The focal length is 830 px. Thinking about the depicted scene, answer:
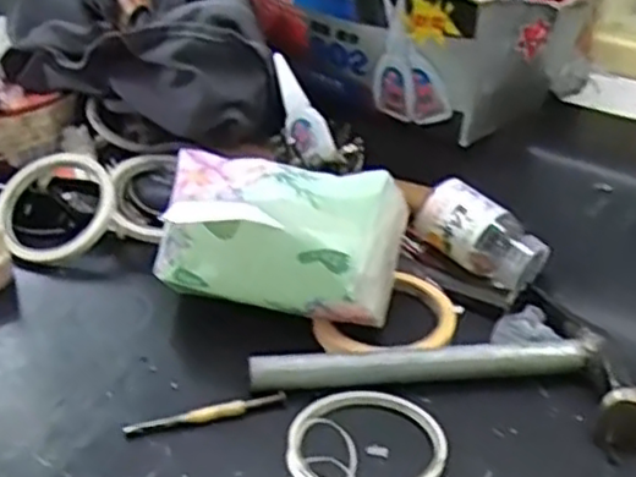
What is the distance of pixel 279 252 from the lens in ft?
1.636

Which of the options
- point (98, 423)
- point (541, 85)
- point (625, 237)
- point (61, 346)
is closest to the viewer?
point (98, 423)

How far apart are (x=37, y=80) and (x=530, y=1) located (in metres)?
0.413

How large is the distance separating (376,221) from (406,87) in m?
0.147

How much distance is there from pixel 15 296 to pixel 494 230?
33.7 cm

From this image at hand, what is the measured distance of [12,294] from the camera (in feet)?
1.887

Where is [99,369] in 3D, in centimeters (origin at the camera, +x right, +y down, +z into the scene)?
(-13.6, 8.2, 50.9)

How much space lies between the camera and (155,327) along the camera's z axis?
0.552 m

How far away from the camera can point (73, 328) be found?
537mm

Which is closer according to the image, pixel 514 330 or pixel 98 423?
pixel 98 423

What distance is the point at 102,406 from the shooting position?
48.6cm

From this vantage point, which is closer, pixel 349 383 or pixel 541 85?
pixel 349 383

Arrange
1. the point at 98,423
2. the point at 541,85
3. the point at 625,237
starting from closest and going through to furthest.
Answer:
1. the point at 98,423
2. the point at 625,237
3. the point at 541,85

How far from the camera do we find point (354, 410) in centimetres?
48.0

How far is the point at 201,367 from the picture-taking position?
1.773 feet

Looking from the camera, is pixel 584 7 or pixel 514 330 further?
pixel 584 7

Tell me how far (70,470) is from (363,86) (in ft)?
1.169

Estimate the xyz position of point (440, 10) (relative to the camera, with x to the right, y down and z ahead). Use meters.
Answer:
(0.085, -0.158, 0.578)

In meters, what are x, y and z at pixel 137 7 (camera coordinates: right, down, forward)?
(-0.137, -0.175, 0.622)

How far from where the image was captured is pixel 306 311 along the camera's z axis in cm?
52.7

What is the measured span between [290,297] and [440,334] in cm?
10.3

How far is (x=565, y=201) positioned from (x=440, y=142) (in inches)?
3.90

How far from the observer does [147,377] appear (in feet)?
1.685
